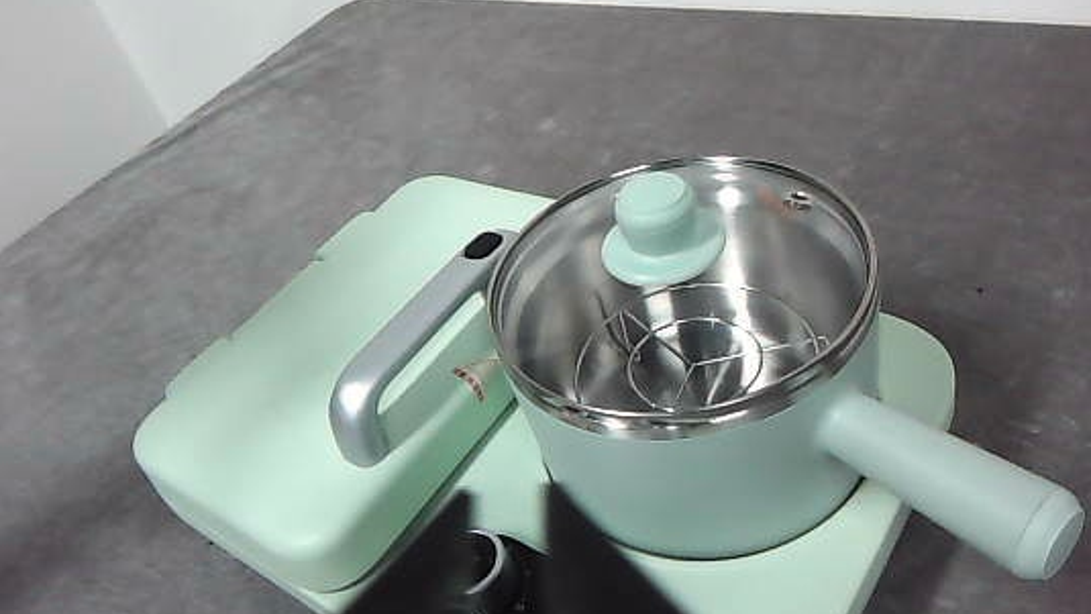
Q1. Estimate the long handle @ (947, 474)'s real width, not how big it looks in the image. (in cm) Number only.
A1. 2.8

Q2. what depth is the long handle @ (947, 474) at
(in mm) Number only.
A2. 306

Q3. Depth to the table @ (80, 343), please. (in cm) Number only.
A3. 72.4

